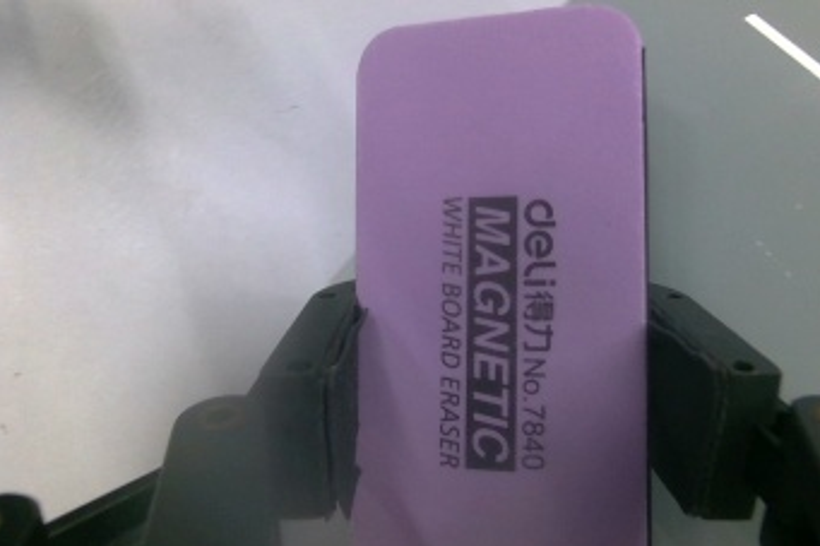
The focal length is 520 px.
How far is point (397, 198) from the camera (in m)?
0.083
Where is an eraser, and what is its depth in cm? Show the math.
Pixel: (501, 227)
Edges: (359, 292), (643, 292)
Size in the image = 643 − 359 = 284 px
Actual size ≈ 4.2 cm
Distance = focal length × actual size / size in the image = 520 × 4.2 / 284 = 7.7 cm
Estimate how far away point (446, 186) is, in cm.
8.2
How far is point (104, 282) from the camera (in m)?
0.161
